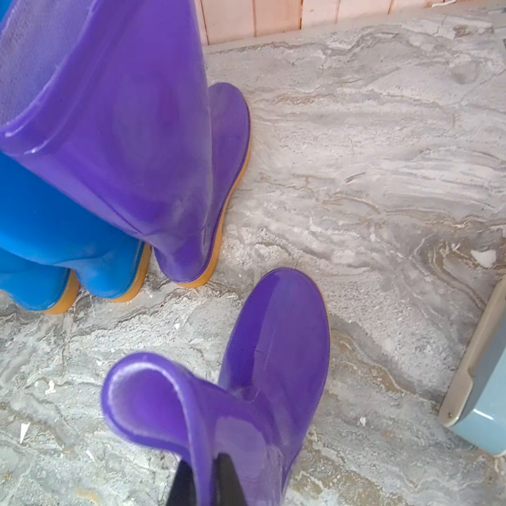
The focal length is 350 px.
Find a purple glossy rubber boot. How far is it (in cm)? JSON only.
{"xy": [94, 101], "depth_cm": 16.5}
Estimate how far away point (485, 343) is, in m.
0.303
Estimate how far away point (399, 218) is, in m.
0.369
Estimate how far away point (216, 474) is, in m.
0.081
